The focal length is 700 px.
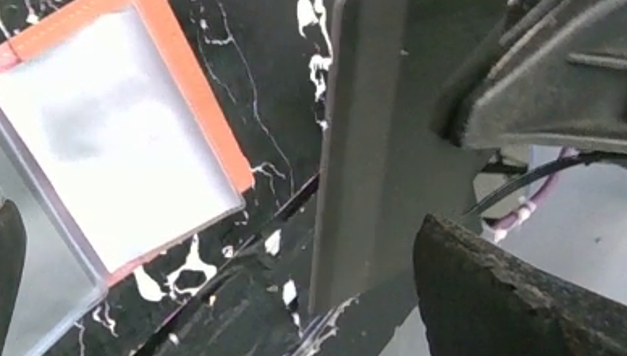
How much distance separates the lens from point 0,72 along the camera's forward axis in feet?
0.740

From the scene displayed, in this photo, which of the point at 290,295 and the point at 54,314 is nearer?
the point at 54,314

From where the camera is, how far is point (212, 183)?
0.261 m

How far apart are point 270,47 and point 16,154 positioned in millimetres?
148

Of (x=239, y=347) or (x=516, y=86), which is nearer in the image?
(x=516, y=86)

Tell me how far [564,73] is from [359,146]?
0.064 m

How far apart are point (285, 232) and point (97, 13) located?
0.536ft

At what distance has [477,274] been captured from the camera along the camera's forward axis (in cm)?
11.6

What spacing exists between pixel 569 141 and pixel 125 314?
18.7 cm

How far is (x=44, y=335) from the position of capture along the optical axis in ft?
0.801

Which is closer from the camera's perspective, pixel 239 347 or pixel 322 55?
pixel 239 347

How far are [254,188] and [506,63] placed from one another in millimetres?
186

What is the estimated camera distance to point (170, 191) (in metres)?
0.257

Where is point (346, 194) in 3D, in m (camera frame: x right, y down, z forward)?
(0.007, 0.004, 0.161)

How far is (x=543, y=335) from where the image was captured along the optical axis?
9.4 cm

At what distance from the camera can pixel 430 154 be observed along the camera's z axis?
0.175 m

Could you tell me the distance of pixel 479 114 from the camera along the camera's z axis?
0.171 metres

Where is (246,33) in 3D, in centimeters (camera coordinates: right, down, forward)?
(-3.2, -6.9, 32.7)

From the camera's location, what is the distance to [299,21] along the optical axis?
35.4 cm

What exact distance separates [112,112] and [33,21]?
0.045 meters

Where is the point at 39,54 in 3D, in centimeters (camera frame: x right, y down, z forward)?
(-9.4, -4.2, 22.8)

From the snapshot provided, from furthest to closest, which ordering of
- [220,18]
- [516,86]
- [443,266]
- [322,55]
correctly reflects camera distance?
[322,55], [220,18], [516,86], [443,266]

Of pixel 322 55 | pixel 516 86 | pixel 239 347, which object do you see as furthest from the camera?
pixel 322 55
